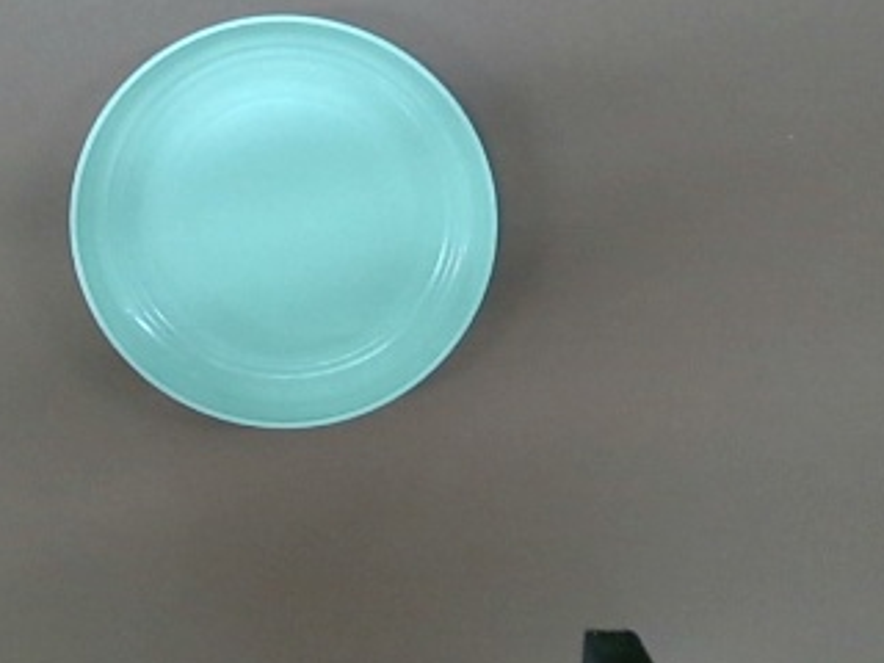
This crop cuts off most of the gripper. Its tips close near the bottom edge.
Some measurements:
Q: What is the fingertip distance to the green plate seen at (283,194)? No need to be exact.
A: 14 inches.
